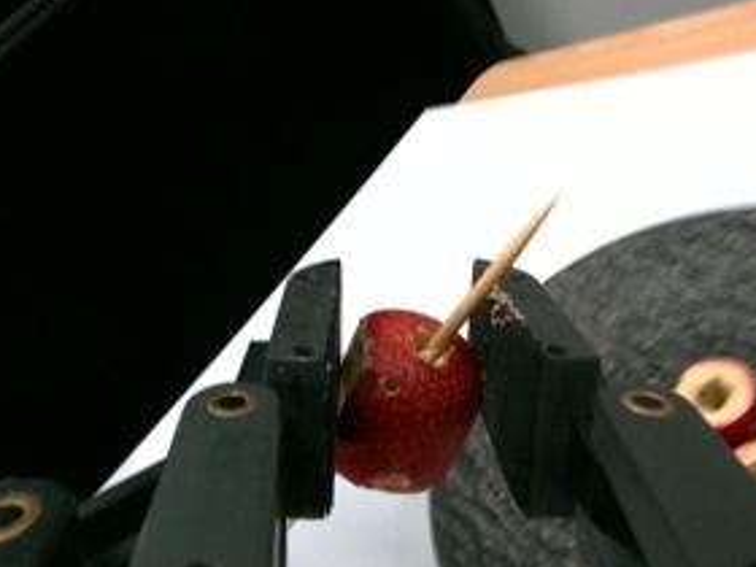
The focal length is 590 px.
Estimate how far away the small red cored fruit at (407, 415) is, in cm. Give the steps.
Real span ~ 2.9 cm
Edge pixels: (399, 493), (418, 310)
Span in pixels = sqrt((418 - 399)**2 + (493 - 310)**2) = 184 px
Distance from the camera = focal length * real span / span in pixels = 590 * 2.9 / 184 = 9.3 cm
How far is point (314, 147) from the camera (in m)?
1.099
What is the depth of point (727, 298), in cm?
23.3
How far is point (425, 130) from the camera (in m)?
0.574
